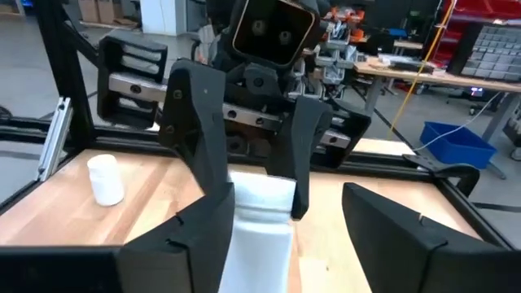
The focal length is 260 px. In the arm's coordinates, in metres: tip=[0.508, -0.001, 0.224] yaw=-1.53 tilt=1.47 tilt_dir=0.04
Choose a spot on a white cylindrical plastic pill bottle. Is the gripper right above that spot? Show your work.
White cylindrical plastic pill bottle: at (259, 228)
Spot straight below the gripper: (283, 216)
Error right in the image ≈ -0.010 m
Error up in the image ≈ -0.004 m
Image right, in the arm's axes = (cos(yaw), sin(yaw)) = (cos(-1.53), sin(-1.53)) = (0.041, -0.999)
Image up, in the arm's axes = (-sin(yaw), cos(yaw)) = (0.999, 0.041)
Move = error right × image right + error up × image up = -0.010 × (0.041, -0.999) + (-0.004) × (0.999, 0.041) = (-0.004, 0.010) m
New position = tip + move = (0.508, -0.001) + (-0.004, 0.010) = (0.504, 0.009) m
Distance to move = √((-0.004)² + 0.010²) = 0.011 m
Lined up (within 0.02 m)? 0.011 < 0.02, so yes
